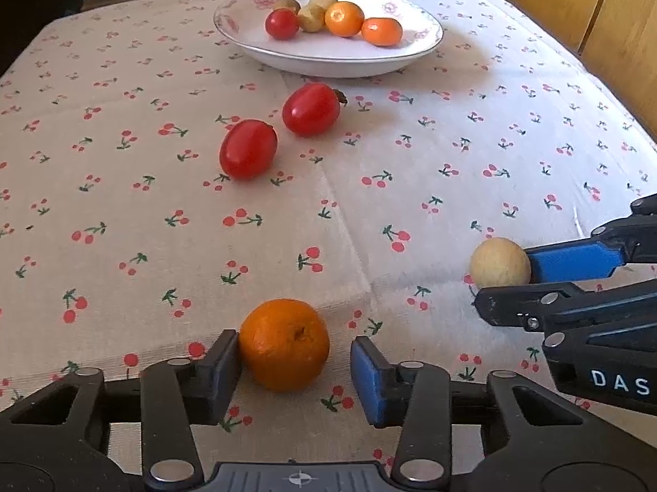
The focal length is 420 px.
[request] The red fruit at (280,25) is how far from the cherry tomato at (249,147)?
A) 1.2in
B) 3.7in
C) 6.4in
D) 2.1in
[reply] C
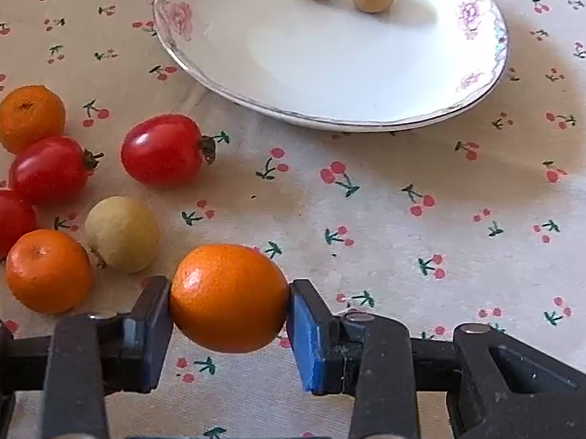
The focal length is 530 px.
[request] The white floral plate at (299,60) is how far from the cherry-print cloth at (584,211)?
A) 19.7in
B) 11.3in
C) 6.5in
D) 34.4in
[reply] C
